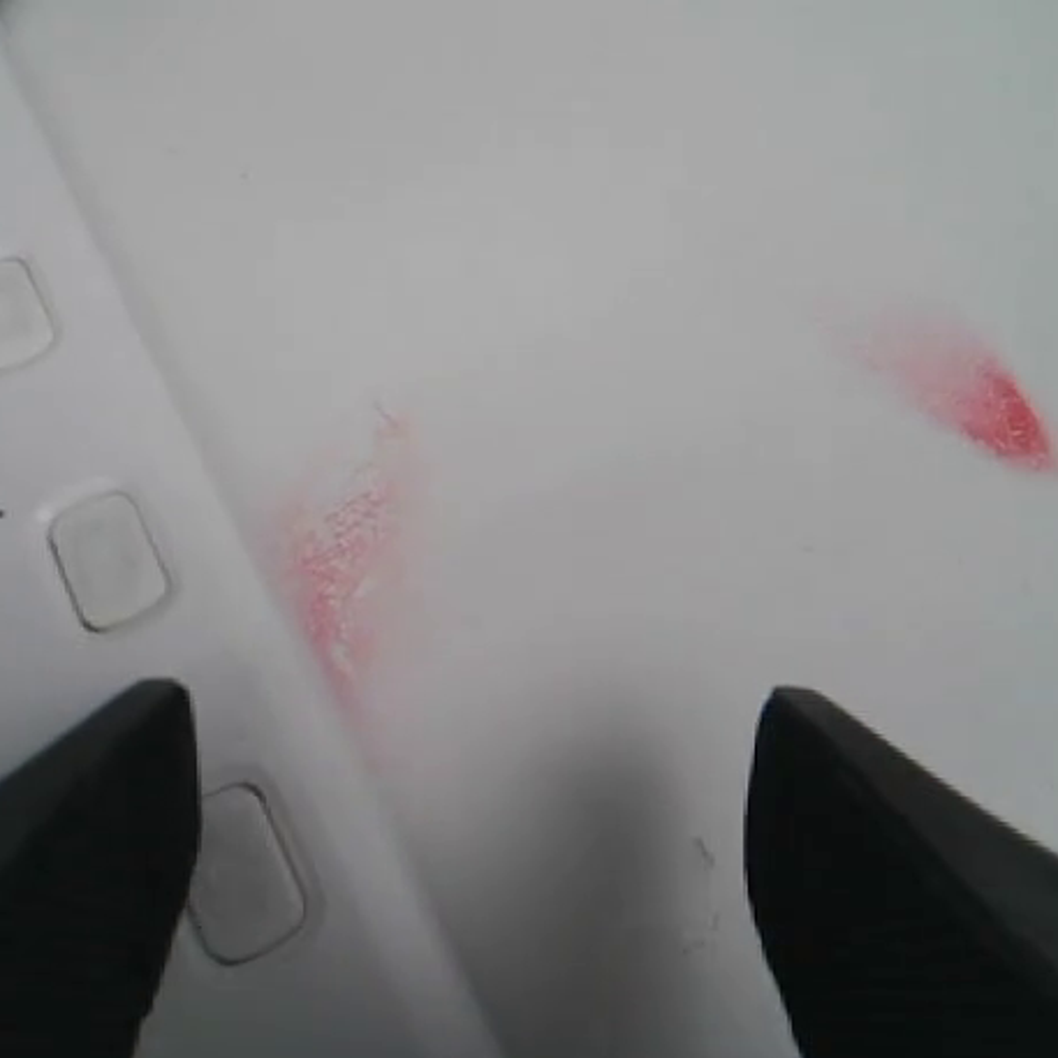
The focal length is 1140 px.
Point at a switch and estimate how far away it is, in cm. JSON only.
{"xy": [107, 561], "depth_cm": 14.2}
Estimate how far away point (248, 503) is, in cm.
17.5
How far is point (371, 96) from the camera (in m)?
0.204
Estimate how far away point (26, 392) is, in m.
0.155
